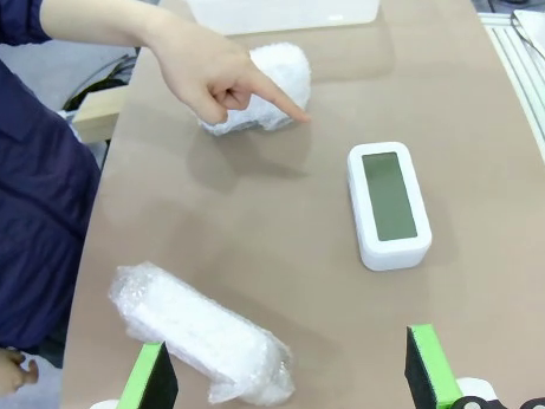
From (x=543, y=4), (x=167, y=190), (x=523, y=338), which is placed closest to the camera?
(x=523, y=338)

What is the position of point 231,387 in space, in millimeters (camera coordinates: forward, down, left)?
(326, 148, 34)

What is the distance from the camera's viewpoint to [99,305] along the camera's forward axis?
467 mm

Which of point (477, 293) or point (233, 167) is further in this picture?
point (233, 167)

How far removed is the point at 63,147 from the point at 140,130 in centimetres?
12.5

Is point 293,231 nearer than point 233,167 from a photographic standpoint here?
Yes

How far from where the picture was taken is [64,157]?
59.1 centimetres

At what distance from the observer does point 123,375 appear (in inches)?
16.57

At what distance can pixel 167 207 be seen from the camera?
0.52 metres

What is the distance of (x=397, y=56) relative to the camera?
24.00 inches

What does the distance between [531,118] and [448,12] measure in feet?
0.81

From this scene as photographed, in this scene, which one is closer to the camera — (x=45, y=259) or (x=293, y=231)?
(x=293, y=231)

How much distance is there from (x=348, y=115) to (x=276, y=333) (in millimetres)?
302

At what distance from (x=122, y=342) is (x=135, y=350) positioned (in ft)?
0.07

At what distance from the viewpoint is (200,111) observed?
0.41 meters

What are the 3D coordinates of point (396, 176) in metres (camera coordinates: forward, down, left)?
(0.448, -0.031, -0.133)

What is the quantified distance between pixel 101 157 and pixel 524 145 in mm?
1612

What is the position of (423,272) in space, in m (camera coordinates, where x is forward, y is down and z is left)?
(0.435, 0.072, -0.161)

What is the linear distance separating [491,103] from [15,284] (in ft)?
2.35

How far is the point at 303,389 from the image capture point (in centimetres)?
39.1

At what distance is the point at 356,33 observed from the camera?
64.8cm

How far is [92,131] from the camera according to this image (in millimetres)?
1686

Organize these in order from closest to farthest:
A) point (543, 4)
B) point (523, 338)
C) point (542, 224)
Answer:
point (523, 338) → point (542, 224) → point (543, 4)
